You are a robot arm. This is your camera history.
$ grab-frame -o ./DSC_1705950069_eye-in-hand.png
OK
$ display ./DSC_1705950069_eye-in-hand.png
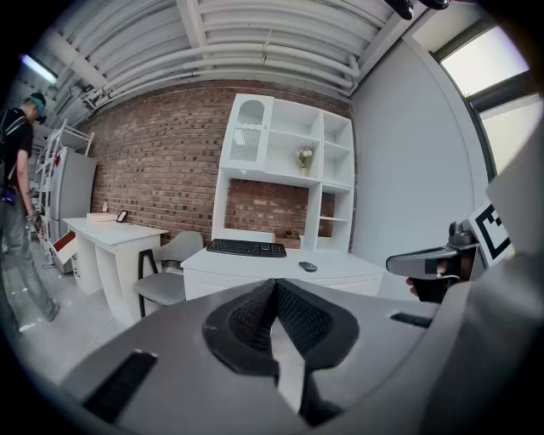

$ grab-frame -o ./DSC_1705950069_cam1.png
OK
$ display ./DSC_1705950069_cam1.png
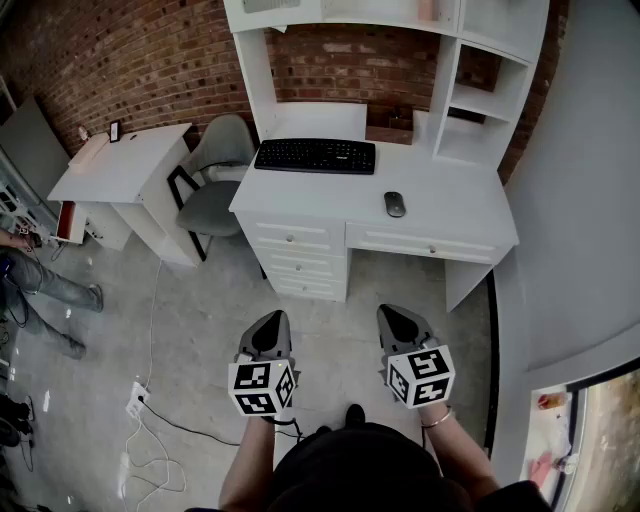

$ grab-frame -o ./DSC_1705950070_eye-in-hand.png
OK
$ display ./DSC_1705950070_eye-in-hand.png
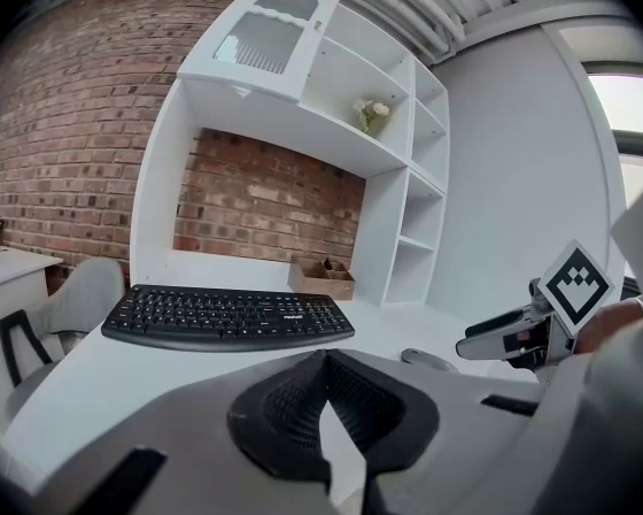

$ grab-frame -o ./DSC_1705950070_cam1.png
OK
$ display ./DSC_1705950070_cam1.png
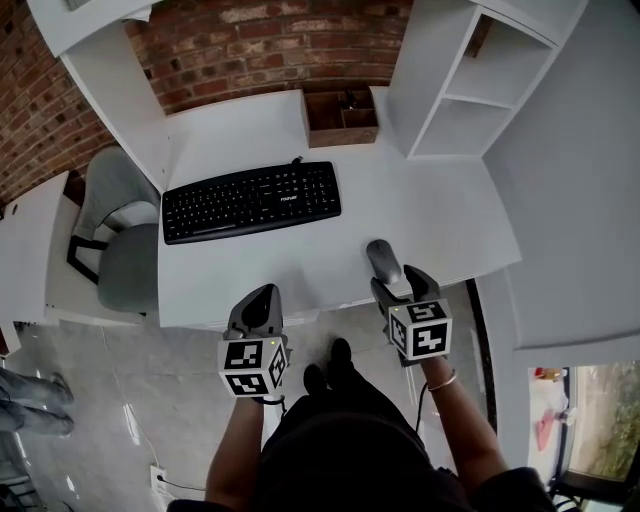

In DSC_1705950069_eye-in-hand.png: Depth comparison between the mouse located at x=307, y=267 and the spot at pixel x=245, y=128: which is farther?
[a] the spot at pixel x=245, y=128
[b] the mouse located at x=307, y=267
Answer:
a
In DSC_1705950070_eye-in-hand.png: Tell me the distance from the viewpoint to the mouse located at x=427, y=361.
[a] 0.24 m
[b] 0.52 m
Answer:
a
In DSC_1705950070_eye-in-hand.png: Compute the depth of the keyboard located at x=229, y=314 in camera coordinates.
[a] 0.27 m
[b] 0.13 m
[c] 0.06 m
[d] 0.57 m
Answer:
a
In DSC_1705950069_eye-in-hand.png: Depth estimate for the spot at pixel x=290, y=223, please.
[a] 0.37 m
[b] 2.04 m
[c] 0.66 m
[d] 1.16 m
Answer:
d
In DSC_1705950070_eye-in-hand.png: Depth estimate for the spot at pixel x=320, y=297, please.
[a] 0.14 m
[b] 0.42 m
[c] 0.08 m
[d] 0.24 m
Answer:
b
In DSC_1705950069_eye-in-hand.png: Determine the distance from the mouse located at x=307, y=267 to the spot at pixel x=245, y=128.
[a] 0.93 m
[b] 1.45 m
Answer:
a
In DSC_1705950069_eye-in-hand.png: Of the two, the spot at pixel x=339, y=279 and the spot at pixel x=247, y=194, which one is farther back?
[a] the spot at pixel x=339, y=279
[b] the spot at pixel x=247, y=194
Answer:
b
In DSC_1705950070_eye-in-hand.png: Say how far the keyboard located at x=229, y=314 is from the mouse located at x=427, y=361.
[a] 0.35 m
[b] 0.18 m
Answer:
a
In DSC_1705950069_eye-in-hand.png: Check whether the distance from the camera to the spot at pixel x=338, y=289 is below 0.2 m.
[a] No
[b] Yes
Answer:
a
